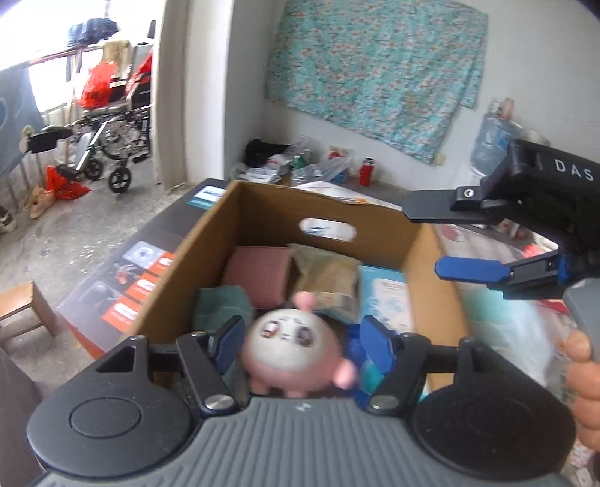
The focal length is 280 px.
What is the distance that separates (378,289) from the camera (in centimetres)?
39.2

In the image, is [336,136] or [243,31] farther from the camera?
[336,136]

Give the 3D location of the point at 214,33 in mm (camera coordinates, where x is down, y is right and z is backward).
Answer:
(-1159, -467, -1050)

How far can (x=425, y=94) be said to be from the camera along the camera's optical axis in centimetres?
143.7

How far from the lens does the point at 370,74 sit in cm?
145.6

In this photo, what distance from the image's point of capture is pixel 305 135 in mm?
1822

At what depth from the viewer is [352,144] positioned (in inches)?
70.42

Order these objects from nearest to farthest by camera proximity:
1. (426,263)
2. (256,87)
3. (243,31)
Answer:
(426,263)
(243,31)
(256,87)

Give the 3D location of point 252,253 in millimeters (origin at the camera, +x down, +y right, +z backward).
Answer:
(-5, -74, -392)

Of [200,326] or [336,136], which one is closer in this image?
[200,326]

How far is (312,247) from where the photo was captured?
41.5 cm

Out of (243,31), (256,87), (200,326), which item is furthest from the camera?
(256,87)

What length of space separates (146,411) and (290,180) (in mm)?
1693

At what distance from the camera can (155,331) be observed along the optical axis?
21.9 cm

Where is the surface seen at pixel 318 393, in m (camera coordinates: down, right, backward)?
(0.133, 0.014, -0.249)

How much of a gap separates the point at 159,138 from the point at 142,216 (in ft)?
1.529

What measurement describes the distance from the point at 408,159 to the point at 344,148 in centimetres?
45.1

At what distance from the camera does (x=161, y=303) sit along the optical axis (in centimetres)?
22.7

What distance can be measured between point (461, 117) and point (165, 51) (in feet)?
5.987

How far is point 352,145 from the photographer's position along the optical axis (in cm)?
179.5

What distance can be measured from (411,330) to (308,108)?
1730mm

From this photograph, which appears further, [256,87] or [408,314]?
[256,87]

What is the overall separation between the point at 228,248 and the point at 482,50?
192.6cm
